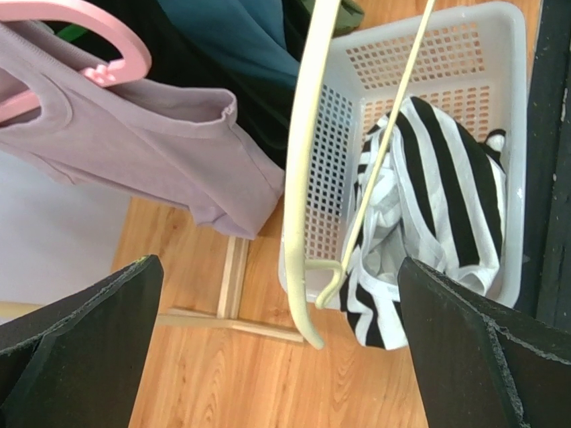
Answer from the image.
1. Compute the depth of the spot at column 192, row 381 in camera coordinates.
27.6 inches
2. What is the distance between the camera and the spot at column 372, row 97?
25.3 inches
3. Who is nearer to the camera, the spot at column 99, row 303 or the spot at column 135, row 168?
the spot at column 99, row 303
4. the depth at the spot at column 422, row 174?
20.5 inches
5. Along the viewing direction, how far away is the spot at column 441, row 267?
15.9 inches
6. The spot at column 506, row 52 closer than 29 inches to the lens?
yes
